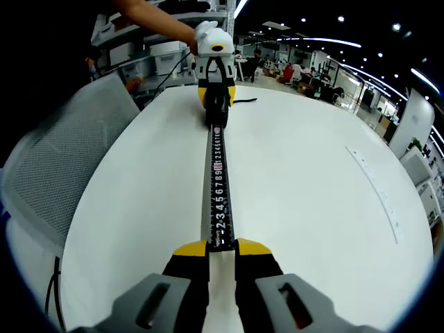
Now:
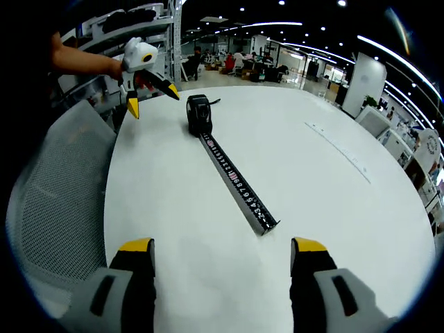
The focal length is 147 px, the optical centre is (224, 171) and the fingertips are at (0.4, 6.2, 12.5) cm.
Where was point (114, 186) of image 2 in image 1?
[110, 157]
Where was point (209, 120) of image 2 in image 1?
[226, 110]
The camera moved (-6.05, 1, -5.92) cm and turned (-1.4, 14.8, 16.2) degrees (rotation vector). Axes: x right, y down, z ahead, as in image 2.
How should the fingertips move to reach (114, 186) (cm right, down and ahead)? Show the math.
Same point in image 1: (110, 157)
Lens distortion: too large to triangulate
Estimated depth ≈ 21.7 cm
Right of the camera ≈ -20.6 cm
Down from the camera ≈ 3.0 cm
Offset = (right, down, depth) - fingertips = (-20.6, 3.0, 21.7) - (0.4, 6.2, 12.5) = (-21.0, -3.2, 9.2) cm
Between the fingers? no
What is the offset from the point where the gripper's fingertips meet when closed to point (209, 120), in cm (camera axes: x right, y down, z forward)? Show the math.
Same point in image 1: (226, 110)
Lens distortion: small
Corrected for the turn = (226, 110) rotated by (1.4, -14.8, -16.2) degrees = (169, 110)
Disparity in x = 169 - 209 = -40 px
Pixels from centre = 169 - 224 = -55 px
Depth = (focal length * move right - pixels from centre * move ahead) / disparity = (147 * (-6.05) - (-55) * (-5.92)) / (-40) = (-889.35 - 325.6) / (-40) = -1214.95 / (-40) = 30.4 cm
Right of the camera ≈ -3.1 cm
Down from the camera ≈ -11.0 cm
Offset = (right, down, depth) - fingertips = (-3.1, -11.0, 30.4) - (0.4, 6.2, 12.5) = (-3.5, -17.2, 17.9) cm
Between the fingers? no
